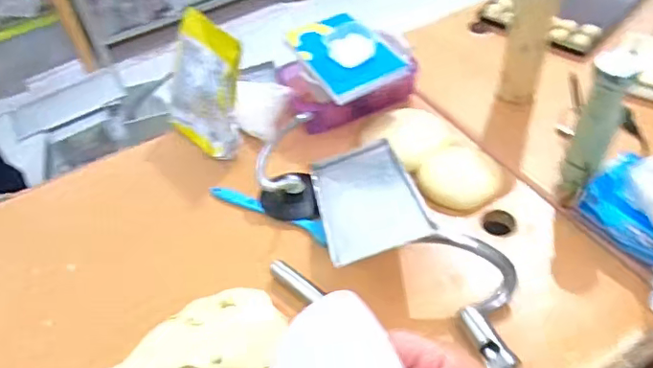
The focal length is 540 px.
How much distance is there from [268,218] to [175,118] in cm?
27.7

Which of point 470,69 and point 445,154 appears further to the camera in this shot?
point 470,69

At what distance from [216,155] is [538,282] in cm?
51.5

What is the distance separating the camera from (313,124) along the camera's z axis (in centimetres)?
90.2

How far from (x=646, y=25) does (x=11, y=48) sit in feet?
6.985

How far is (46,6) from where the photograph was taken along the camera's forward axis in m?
2.077

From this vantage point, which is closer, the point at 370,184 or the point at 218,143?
the point at 370,184

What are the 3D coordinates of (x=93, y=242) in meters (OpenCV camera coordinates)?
(-0.348, 0.088, 0.803)

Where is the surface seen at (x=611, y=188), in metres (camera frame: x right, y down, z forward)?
(0.366, 0.006, 0.691)

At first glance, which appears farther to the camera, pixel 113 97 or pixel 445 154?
pixel 113 97

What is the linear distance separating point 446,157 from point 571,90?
247 millimetres

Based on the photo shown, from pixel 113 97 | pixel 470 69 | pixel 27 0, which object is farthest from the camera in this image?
pixel 27 0

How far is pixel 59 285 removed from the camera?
763mm

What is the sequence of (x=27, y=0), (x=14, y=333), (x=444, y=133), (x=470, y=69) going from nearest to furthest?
(x=14, y=333) < (x=444, y=133) < (x=470, y=69) < (x=27, y=0)

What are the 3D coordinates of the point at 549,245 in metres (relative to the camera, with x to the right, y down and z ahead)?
(0.299, 0.083, 0.721)

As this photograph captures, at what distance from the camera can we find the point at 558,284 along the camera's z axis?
68.1cm

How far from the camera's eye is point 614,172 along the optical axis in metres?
0.698

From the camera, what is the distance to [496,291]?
63.8 cm

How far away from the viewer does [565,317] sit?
2.125 ft

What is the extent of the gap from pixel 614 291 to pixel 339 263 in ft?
1.115

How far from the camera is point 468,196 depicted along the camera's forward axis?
2.497ft

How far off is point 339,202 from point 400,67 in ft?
0.801

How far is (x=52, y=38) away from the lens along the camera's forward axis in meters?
2.174
